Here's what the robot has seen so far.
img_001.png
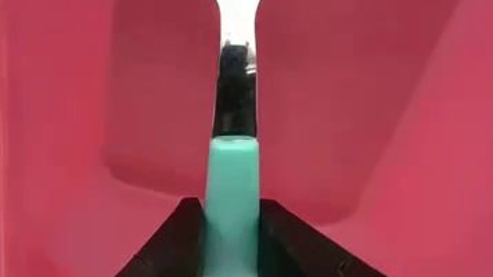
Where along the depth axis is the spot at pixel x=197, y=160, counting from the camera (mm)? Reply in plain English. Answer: 179 mm.
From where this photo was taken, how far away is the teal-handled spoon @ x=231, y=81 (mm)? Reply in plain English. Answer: Roughly 100 mm from the viewpoint.
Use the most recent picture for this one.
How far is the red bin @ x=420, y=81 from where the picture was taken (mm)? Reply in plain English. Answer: 160 mm from the camera.
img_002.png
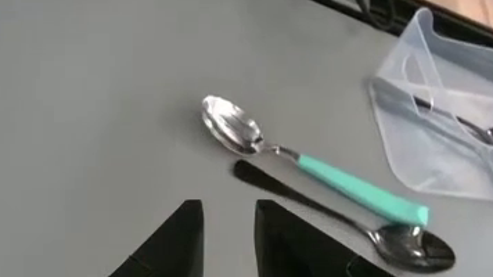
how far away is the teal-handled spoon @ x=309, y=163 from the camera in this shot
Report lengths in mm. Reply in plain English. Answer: I'd say 349 mm.
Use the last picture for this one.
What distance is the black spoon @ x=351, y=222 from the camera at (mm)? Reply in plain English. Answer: It's about 345 mm away.
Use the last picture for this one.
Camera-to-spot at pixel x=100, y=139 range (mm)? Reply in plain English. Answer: Close to 309 mm.
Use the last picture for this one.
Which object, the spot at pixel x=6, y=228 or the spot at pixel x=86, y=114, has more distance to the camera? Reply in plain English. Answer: That's the spot at pixel x=86, y=114.
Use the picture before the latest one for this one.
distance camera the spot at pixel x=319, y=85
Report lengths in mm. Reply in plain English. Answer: Around 163 mm.
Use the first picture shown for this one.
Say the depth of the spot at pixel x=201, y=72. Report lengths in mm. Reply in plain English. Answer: 161 mm, roughly.
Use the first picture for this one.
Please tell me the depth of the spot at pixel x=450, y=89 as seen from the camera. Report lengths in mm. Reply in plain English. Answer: 148 mm.
